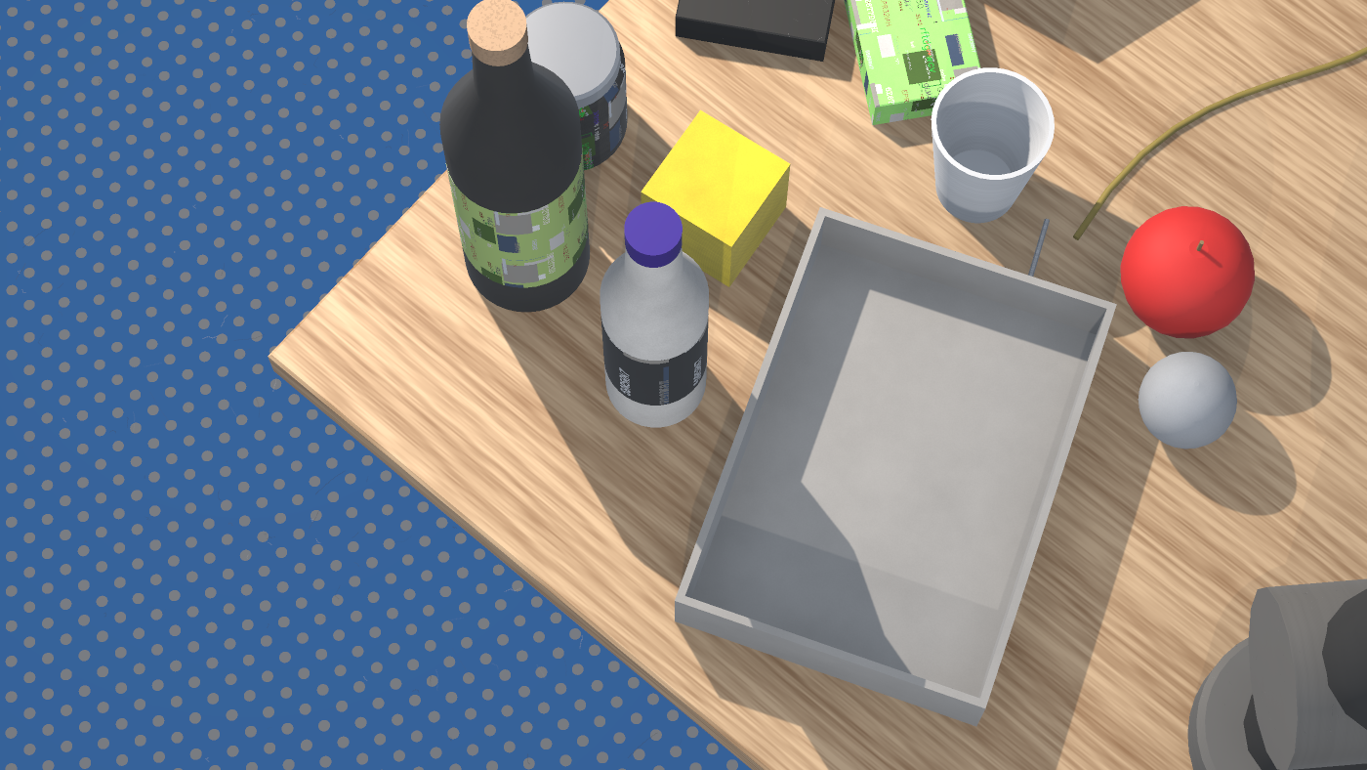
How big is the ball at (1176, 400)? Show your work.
Physical size ~ 5.6 cm
Endpoints: (1139, 400), (1236, 400)
Size in the image = 1236 - 1139 = 97 px
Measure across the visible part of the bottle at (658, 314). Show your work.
Physical size ~ 5.9 cm
Endpoints: (600, 314), (708, 314)
Size in the image = 708 - 600 = 108 px
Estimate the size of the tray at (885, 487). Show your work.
Physical size ~ 26.1 cm
Endpoints: (824, 672), (963, 254)
Size in the image = sqrt((963 - 824)**2 + (672 - 254)**2) = 441 px
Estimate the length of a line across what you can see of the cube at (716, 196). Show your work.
Physical size ~ 7.9 cm
Endpoints: (664, 159), (767, 232)
Size in the image = sqrt((767 - 664)**2 + (232 - 159)**2) = 126 px
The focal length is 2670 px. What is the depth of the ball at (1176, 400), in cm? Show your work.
Depth = focal length * physical size / size in the image = 2670 * 5.6 / 97 = 154.1 cm
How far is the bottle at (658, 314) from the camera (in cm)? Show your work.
Depth = focal length * physical size / size in the image = 2670 * 5.9 / 108 = 145.9 cm
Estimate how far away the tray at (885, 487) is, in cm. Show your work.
Depth = focal length * physical size / size in the image = 2670 * 26.1 / 441 = 158.0 cm
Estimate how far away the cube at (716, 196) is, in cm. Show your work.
Depth = focal length * physical size / size in the image = 2670 * 7.9 / 126 = 167.4 cm
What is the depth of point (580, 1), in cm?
260.8
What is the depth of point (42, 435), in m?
2.456
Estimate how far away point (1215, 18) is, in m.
1.676
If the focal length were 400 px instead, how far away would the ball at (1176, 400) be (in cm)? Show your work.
Depth = focal length * physical size / size in the image = 400 * 5.6 / 97 = 23.1 cm
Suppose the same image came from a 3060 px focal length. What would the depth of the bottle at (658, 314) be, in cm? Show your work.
Depth = focal length * physical size / size in the image = 3060 * 5.9 / 108 = 167.2 cm
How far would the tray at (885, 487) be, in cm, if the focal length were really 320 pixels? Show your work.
Depth = focal length * physical size / size in the image = 320 * 26.1 / 441 = 18.9 cm
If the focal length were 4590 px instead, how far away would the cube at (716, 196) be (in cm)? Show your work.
Depth = focal length * physical size / size in the image = 4590 * 7.9 / 126 = 287.8 cm
